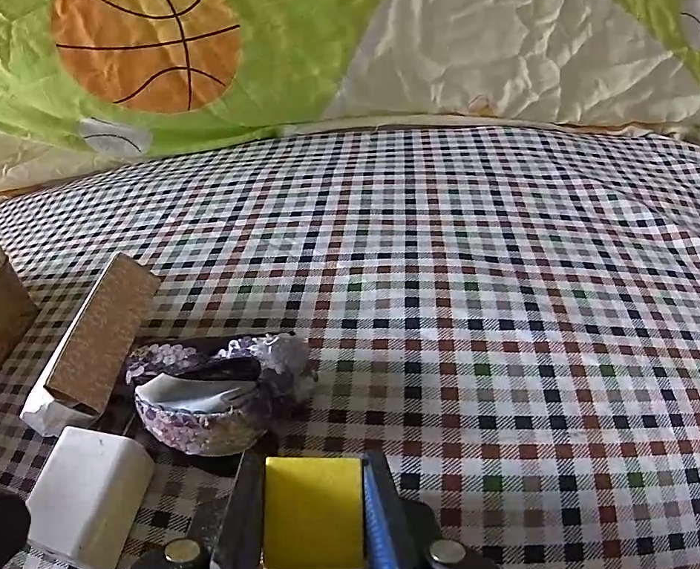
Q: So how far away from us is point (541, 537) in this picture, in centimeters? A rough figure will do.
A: 12 centimeters.
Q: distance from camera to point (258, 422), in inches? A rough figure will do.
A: 5 inches.
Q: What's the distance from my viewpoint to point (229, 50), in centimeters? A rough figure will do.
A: 31 centimeters.
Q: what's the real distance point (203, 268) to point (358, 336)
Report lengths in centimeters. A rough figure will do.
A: 10 centimeters.
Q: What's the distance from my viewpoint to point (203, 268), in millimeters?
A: 243 millimeters.
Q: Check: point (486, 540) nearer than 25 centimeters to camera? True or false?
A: True.
